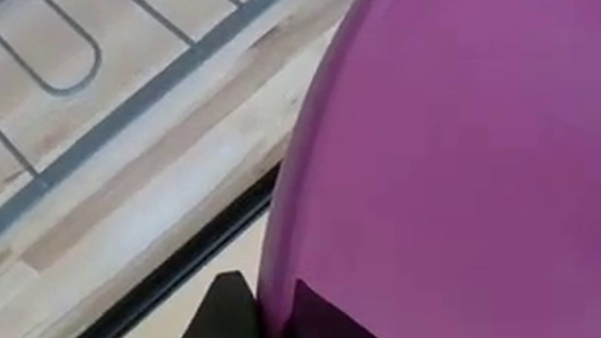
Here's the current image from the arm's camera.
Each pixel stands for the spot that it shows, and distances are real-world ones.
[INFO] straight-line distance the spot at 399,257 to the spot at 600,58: 7.6 centimeters.
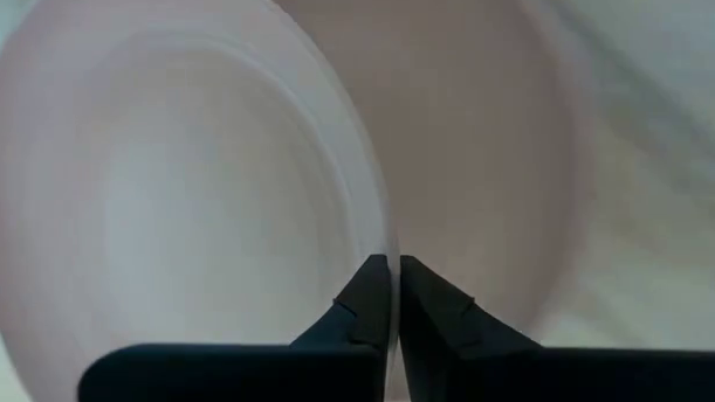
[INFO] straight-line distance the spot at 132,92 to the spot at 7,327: 10.5 centimeters.
